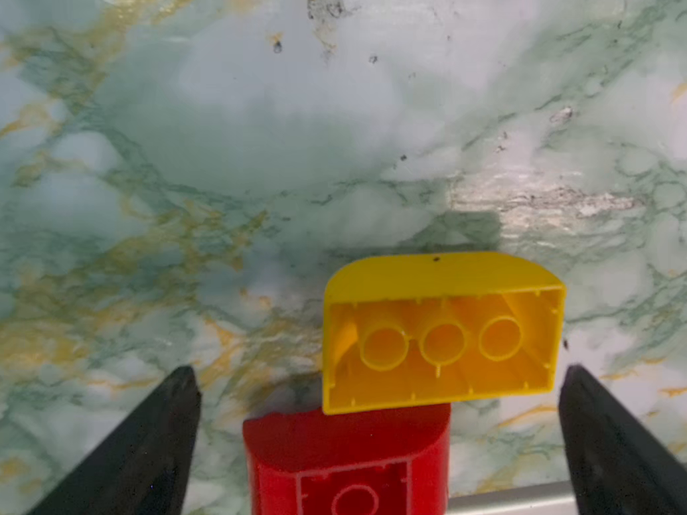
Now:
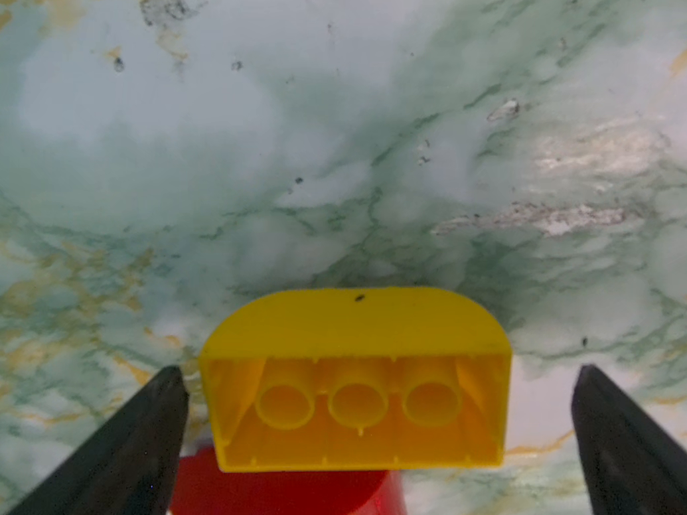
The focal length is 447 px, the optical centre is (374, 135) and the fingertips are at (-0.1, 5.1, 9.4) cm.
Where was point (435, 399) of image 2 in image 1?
[504, 336]
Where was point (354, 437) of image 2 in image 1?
[434, 376]
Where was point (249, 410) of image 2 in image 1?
[354, 354]
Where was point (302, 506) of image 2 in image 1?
[383, 445]
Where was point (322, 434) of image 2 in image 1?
[411, 373]
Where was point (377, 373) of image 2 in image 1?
[460, 315]
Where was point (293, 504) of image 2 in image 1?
[374, 444]
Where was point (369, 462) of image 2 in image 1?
[449, 395]
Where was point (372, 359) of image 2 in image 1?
[461, 300]
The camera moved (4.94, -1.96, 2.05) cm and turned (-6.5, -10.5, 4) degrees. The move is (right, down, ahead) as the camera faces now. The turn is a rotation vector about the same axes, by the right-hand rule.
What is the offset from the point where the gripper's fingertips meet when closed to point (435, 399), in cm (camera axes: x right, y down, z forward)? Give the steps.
In image 1: (504, 336)
Lens distortion: small
Corrected for the turn = (504, 336) rotated by (6.5, 10.5, -4) degrees = (604, 278)
Disparity in x = 604 - 435 = 169 px
Pixels from centre = 604 - 374 = 230 px
Depth = (focal length × move right - pixels from centre × move ahead) / disparity = (447 × 4.94 - 230 × 2.05) / 169 = (2208.18 - 471.5) / 169 = 1736.68 / 169 = 10.3 cm
Right of the camera ≈ 1.4 cm
Down from the camera ≈ 5.7 cm
Offset = (right, down, depth) - fingertips = (1.4, 5.7, 10.3) - (-0.1, 5.1, 9.4) = (1.5, 0.6, 0.9) cm
If I closed now, would that point be between the fingertips? yes
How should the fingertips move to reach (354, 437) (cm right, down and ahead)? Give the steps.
In image 1: (434, 376)
Lens distortion: small
Corrected for the turn = (434, 376) rotated by (6.5, 10.5, -4) degrees = (530, 316)
Disparity in x = 530 - 354 = 176 px
Pixels from centre = 530 - 374 = 156 px
Depth = (focal length × move right - pixels from centre × move ahead) / disparity = (447 × 4.94 - 156 × 2.05) / 176 = (2208.18 - 319.8) / 176 = 1888.38 / 176 = 10.7 cm
Right of the camera ≈ -0.5 cm
Down from the camera ≈ 6.8 cm
Offset = (right, down, depth) - fingertips = (-0.5, 6.8, 10.7) - (-0.1, 5.1, 9.4) = (-0.4, 1.7, 1.3) cm
If I closed now, would that point be between the fingertips? no
